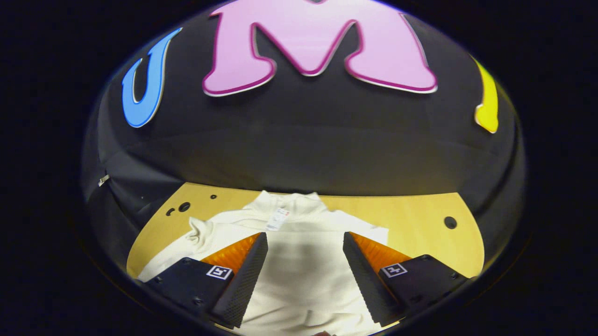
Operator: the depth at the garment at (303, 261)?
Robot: Roughly 24.3 centimeters from the viewpoint.
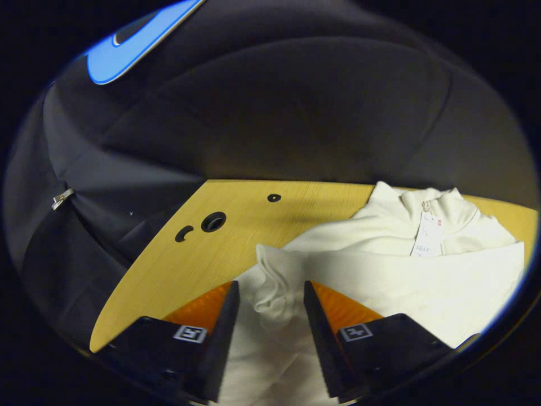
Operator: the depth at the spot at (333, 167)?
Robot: Roughly 26.4 centimeters from the viewpoint.
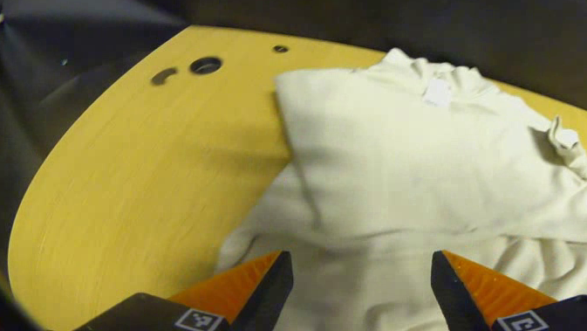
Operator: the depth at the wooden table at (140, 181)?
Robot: Roughly 28.2 centimeters from the viewpoint.
